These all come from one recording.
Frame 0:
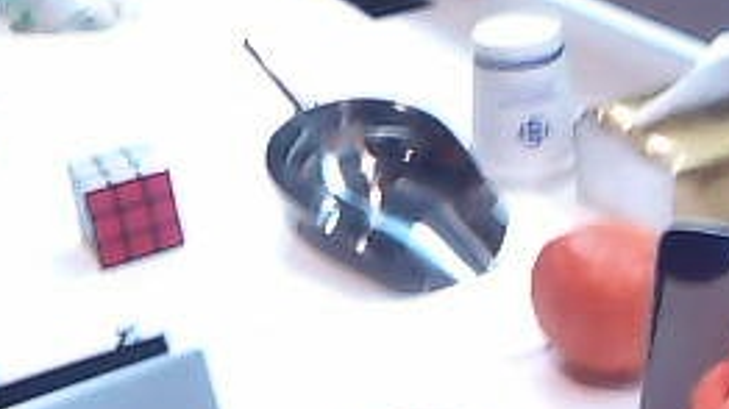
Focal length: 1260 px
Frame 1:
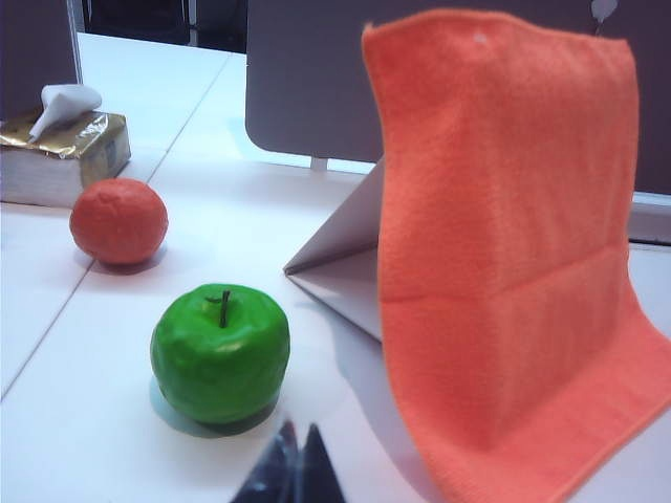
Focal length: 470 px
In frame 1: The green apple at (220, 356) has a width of 0.078 m.
